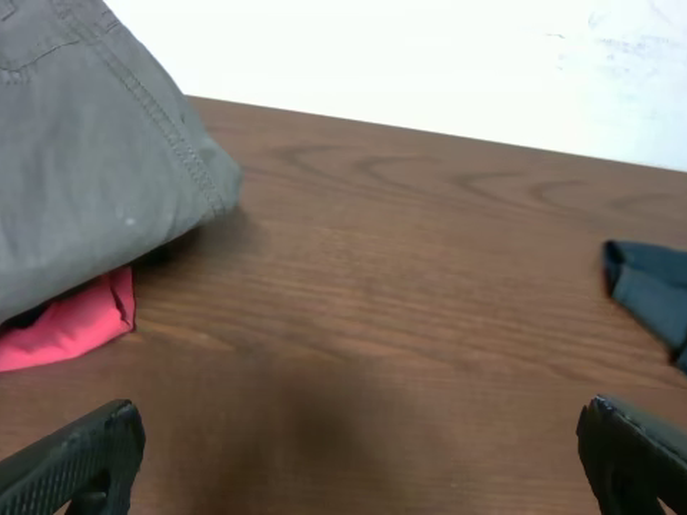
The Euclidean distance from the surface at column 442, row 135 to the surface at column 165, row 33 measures 339mm.
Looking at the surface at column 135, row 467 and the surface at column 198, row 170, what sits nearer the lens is the surface at column 135, row 467.
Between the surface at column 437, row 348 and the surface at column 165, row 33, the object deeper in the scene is the surface at column 165, row 33.
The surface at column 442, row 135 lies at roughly 579mm from the camera.
